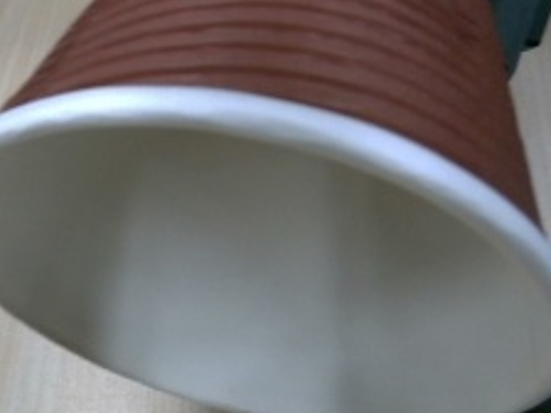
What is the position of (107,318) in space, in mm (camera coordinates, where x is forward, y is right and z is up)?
(97, -32, -21)

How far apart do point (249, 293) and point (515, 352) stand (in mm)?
48

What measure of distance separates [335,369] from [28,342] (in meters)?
0.12

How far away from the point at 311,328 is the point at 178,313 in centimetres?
2.6

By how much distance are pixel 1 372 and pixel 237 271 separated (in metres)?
0.12

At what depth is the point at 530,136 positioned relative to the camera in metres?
0.22

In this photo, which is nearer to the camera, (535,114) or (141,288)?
(141,288)

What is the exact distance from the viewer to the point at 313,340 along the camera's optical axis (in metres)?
0.10

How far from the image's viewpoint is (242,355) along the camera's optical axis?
0.10 meters

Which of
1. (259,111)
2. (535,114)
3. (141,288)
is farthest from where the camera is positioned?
(535,114)

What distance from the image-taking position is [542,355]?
0.07 meters

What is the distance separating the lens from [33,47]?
0.24 meters

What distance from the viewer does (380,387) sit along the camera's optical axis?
0.324 ft

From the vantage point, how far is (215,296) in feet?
0.34

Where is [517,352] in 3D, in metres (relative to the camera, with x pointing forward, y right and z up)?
(0.074, 0.031, -0.019)

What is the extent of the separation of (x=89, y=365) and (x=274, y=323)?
9.9 cm

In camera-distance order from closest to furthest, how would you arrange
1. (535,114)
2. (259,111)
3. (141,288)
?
(259,111), (141,288), (535,114)

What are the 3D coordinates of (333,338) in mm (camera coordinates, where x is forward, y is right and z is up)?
(103, 11, -25)

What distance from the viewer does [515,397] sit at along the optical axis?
0.08 m

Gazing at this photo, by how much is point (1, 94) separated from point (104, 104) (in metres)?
0.20

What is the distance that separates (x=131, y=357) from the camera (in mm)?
99

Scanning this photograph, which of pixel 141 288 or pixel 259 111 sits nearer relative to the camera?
pixel 259 111

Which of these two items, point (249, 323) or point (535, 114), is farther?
point (535, 114)
